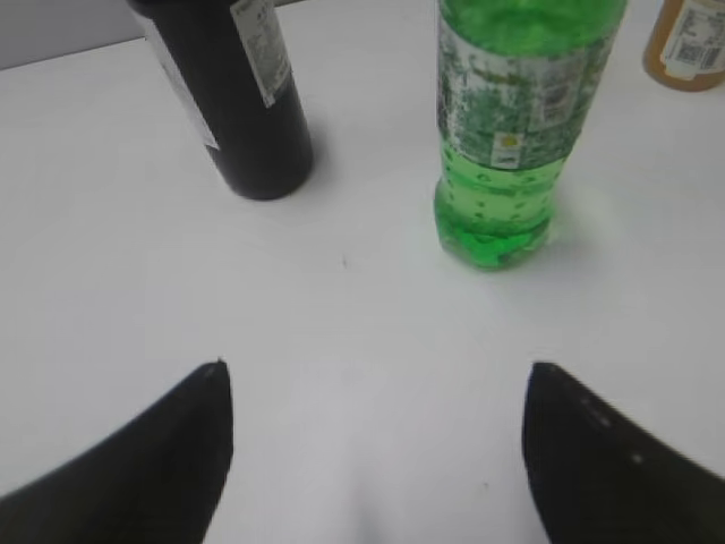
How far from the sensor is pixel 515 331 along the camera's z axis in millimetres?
277

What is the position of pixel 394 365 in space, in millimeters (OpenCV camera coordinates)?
(14, 55, 276)

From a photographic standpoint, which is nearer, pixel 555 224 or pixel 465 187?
pixel 465 187

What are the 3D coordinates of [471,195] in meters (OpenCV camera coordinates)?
(0.046, -0.026, 0.239)

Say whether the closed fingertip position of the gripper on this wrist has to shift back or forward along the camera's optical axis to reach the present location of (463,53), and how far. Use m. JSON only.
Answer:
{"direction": "forward", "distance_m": 0.055}

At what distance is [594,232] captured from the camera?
0.299 m

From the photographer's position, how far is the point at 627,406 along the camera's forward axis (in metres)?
0.254

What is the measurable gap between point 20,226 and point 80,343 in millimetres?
97

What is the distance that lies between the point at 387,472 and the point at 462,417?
0.042 m

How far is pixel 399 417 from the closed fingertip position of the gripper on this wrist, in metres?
0.151

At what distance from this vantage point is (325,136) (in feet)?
1.163

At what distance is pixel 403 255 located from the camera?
0.306 meters

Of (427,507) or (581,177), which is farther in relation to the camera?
(581,177)

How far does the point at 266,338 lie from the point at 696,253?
0.225 m

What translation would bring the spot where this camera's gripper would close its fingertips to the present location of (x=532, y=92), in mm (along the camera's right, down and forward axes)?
(50, -84, 56)

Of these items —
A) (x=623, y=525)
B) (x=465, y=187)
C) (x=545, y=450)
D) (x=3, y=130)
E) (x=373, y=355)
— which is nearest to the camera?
(x=623, y=525)

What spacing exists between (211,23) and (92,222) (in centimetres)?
16.7

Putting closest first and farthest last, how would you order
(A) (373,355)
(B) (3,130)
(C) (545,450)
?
1. (C) (545,450)
2. (A) (373,355)
3. (B) (3,130)

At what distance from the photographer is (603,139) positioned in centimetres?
32.9

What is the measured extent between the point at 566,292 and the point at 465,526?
0.122 metres

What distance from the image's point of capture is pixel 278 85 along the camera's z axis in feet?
0.897

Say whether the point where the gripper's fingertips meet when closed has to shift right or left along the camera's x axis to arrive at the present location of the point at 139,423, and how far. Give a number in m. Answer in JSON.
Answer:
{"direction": "left", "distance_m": 0.038}

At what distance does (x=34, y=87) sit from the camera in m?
0.402

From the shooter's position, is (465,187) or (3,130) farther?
(3,130)

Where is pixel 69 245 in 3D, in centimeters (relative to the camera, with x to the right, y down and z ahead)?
(-17.5, -0.6, 33.1)

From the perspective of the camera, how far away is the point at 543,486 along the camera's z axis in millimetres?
109

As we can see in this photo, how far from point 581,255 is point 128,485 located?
0.869 ft
